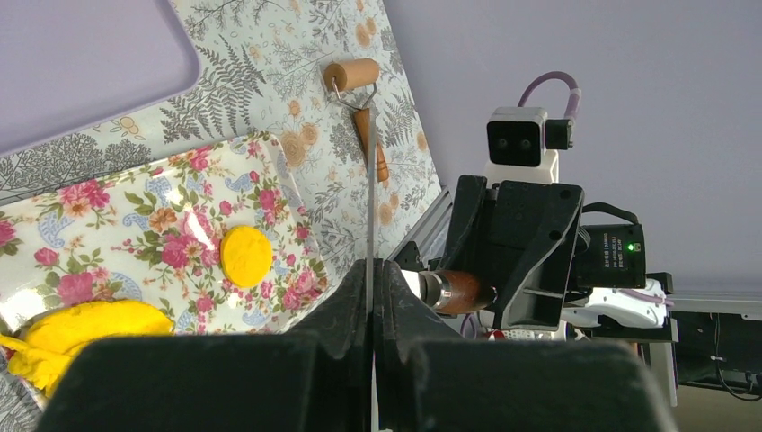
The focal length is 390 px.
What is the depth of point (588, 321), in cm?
55.8
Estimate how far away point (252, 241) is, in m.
0.419
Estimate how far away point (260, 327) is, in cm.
42.9
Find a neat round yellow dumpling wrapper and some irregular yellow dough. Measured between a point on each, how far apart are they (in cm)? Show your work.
Neat round yellow dumpling wrapper: at (244, 247), depth ≈ 40.9 cm
Irregular yellow dough: at (91, 321), depth ≈ 28.9 cm
Offset across the image ≈ 8.8 cm
Depth offset = 40.9 - 28.9 = 12.0 cm
Straight-line distance = sqrt(offset across the image^2 + depth offset^2) = sqrt(8.8^2 + 12.0^2) = 14.9 cm
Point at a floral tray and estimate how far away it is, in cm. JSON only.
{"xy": [115, 238], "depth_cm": 31.8}
